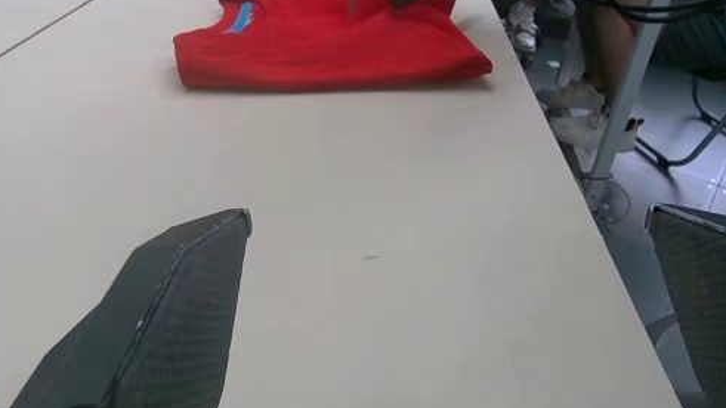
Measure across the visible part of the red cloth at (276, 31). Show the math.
True size ≈ 21.5 cm
Endpoints: (174, 40), (448, 17)
Size in the image = √((448 - 174)² + (40 - 17)²) = 275 px
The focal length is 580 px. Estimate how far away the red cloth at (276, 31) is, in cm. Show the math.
Distance from the camera = focal length × true size / size in the image = 580 × 21.5 / 275 = 45.3 cm
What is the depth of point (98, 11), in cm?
52.4
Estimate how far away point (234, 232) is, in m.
0.091
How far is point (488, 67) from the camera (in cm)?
43.3
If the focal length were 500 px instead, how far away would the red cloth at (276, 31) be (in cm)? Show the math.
Distance from the camera = focal length × true size / size in the image = 500 × 21.5 / 275 = 39.1 cm
